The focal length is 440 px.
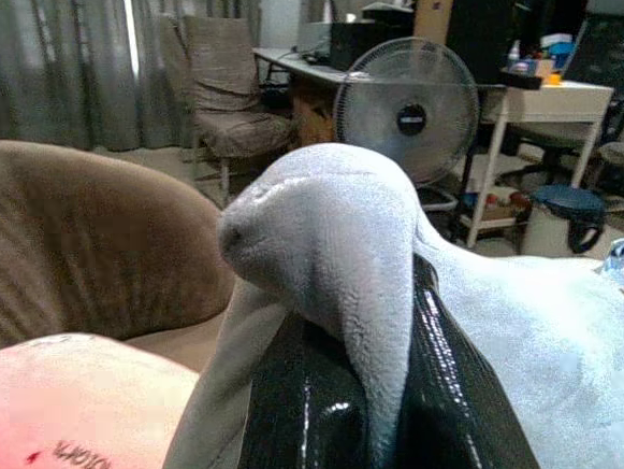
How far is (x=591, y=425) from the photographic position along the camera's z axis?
0.10m

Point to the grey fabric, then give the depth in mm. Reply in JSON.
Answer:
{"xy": [350, 255], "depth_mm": 63}

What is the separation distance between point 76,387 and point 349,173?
1.517 feet

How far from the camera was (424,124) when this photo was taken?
1268 mm

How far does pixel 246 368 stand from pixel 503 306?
0.07 m

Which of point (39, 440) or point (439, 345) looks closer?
point (439, 345)

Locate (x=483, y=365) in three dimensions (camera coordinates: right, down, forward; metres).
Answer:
(0.025, 0.019, 0.063)

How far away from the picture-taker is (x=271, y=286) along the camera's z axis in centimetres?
7.2

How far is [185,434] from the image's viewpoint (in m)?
0.11

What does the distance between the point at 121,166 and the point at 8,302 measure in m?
0.26

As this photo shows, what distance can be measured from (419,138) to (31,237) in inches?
40.01

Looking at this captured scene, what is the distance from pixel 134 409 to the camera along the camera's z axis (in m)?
0.42

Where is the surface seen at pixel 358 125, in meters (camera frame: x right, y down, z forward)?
(0.135, -0.317, 1.270)

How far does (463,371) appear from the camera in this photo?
60 millimetres

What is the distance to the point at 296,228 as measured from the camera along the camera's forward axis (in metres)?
0.07

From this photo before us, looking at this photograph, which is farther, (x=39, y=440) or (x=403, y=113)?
(x=403, y=113)

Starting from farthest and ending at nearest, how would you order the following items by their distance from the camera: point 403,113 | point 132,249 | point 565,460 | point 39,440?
point 403,113, point 132,249, point 39,440, point 565,460

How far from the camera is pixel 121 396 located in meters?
0.43
